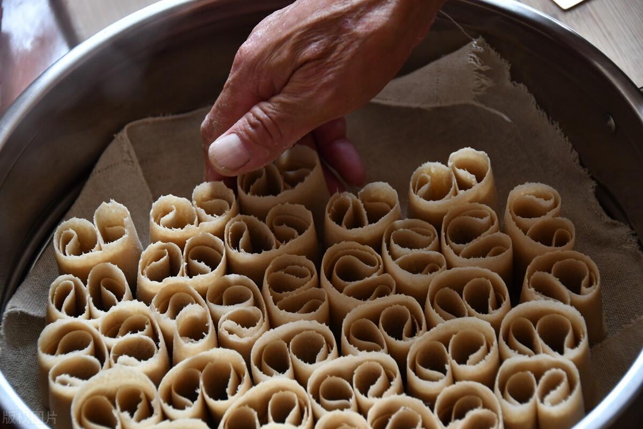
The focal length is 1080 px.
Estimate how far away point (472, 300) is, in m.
0.50
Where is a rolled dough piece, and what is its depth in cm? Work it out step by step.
Location: (452, 357)
Edge pixels: (406, 381), (495, 335)
Span in pixels = √((495 - 406)² + (381 - 335)²) = 100 px
Real span ≈ 4.4 cm
Depth = focal length × real span / span in pixels = 1080 × 4.4 / 100 = 47.5 cm
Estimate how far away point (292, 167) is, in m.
0.57
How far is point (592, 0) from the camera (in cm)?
64.3
